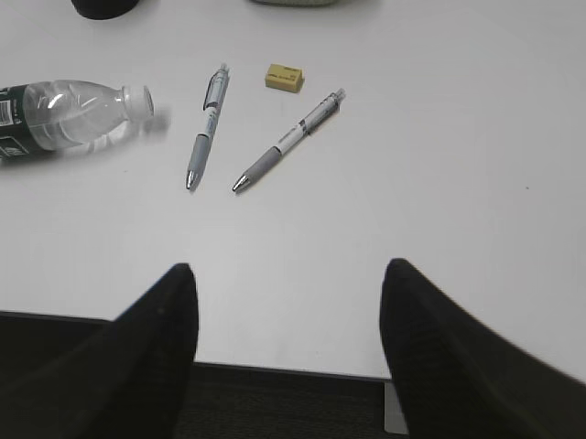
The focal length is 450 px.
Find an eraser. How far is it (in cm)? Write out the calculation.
Pixel: (284, 78)
Endpoints: (267, 74), (302, 82)
Apparent span = √((302 − 267)² + (82 − 74)²) = 36 px
Physical span ≈ 3.5 cm
Distance = focal length × physical span ÷ apparent span = 450 × 3.5 ÷ 36 = 43.8 cm
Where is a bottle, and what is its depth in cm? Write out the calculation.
Pixel: (58, 114)
Endpoints: (68, 80), (78, 144)
Apparent span = √((78 − 68)² + (144 − 80)²) = 65 px
Physical span ≈ 5.5 cm
Distance = focal length × physical span ÷ apparent span = 450 × 5.5 ÷ 65 = 38.1 cm
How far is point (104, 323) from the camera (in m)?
0.338
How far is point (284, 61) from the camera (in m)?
0.457
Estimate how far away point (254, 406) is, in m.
0.966
